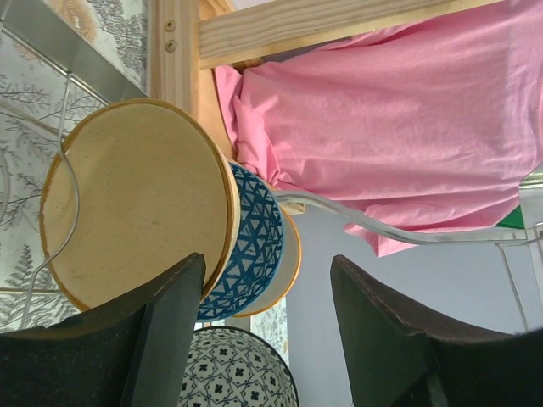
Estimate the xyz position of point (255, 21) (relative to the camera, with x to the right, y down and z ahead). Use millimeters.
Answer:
(-17, -183, 321)

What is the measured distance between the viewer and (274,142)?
1.832ft

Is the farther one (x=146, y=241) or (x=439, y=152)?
(x=439, y=152)

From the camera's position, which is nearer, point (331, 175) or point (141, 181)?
point (141, 181)

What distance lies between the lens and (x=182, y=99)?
315 millimetres

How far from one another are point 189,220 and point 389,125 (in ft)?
1.396

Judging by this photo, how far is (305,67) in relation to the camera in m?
0.517

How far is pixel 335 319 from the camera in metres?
0.102

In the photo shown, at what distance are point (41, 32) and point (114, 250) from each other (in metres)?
0.164

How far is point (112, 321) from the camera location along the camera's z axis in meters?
0.064

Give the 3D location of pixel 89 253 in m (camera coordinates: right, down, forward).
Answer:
(-0.103, 0.026, 0.183)

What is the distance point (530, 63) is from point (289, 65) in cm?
33.1

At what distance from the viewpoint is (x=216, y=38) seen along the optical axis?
0.331 meters

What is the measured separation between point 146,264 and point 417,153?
18.40 inches

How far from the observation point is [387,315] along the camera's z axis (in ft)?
0.233

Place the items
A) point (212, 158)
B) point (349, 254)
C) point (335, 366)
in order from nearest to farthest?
point (335, 366), point (212, 158), point (349, 254)

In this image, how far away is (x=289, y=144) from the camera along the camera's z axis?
558mm

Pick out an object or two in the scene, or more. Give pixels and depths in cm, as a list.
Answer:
- blue-triangle bowl (254, 246): 24.1 cm
- tan bowl (136, 203): 18.5 cm
- pink shirt (399, 110): 50.5 cm
- blue-and-white patterned bowl (237, 373): 27.4 cm
